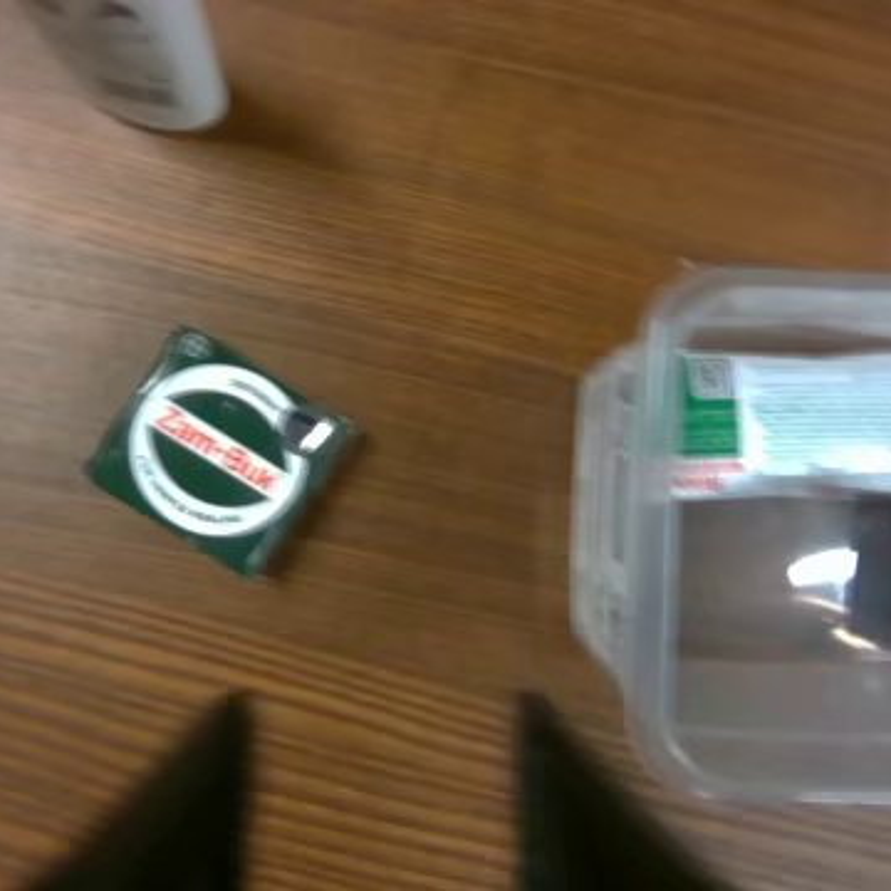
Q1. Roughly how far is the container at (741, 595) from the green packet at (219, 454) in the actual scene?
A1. around 7.8 inches

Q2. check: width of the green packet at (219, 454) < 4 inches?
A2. yes

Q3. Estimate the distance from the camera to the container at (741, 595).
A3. around 11.7 inches

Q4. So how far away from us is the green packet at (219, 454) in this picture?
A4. around 10.4 inches

